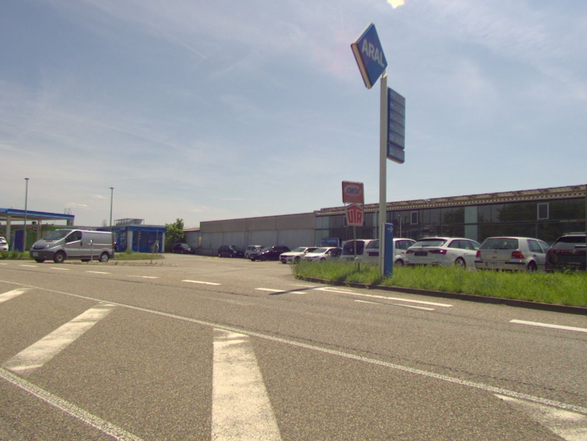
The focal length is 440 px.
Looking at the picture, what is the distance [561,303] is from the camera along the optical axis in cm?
815

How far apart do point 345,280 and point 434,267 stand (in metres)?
2.78

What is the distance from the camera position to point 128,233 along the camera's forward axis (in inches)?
2413

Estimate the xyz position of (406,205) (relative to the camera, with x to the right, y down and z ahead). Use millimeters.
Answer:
(8802, -1100, 34958)

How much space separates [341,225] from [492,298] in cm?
3669

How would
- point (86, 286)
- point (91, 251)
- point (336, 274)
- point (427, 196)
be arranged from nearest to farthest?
point (86, 286)
point (336, 274)
point (91, 251)
point (427, 196)

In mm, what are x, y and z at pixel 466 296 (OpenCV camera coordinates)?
(3562, 1520, 9271)

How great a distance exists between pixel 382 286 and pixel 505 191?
23.1m

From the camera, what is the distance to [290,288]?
1050 cm

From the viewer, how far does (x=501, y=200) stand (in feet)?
96.3

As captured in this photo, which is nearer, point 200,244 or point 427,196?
point 427,196

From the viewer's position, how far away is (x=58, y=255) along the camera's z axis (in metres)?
24.3

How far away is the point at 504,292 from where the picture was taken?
29.7 feet

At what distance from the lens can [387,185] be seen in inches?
577

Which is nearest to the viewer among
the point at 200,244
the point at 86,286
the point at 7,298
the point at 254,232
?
the point at 7,298

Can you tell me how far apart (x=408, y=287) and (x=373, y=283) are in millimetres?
1091

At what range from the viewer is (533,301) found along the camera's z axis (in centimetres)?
852

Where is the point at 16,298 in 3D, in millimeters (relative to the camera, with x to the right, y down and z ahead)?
(-5894, 1603, 9229)

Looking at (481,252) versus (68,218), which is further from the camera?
(68,218)

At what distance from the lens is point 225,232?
57.1 metres

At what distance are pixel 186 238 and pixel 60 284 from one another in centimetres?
5504

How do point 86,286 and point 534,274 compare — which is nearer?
point 534,274

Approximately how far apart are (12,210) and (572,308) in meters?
65.7
